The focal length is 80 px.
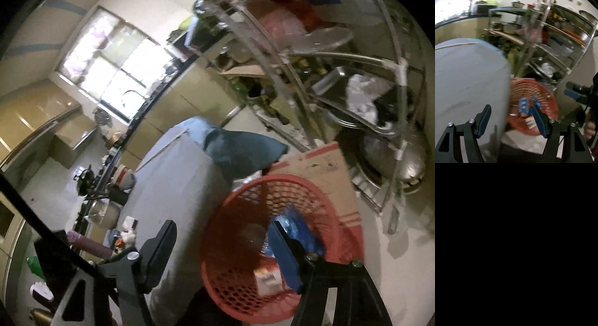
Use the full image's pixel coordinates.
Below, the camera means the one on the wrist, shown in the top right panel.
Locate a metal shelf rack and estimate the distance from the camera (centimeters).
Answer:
[552,56], 45.7 centimeters

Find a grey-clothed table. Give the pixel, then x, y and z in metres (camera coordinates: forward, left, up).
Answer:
(465, 77), at (0.217, 0.172, 0.014)

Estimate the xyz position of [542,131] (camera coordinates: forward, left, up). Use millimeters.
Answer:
(66, -29, -53)

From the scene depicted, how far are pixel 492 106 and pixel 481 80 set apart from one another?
94 mm

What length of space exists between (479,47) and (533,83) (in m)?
0.34

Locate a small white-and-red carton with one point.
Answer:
(530,122)

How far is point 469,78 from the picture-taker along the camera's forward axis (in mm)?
219

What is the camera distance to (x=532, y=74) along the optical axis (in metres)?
0.83

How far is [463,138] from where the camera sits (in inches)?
4.24

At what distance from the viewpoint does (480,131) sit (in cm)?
5.9

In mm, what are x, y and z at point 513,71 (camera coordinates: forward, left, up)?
(763, 25, 102)

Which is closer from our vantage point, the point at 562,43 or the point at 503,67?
the point at 503,67

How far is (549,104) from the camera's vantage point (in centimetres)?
35.5

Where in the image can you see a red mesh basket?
(551, 106)

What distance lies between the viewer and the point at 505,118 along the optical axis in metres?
0.18

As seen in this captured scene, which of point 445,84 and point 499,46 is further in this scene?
point 499,46

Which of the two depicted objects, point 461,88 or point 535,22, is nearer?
point 461,88

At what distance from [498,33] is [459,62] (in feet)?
1.91

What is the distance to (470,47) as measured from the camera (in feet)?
1.13

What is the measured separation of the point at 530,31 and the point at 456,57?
0.48 metres

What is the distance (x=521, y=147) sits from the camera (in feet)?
0.66
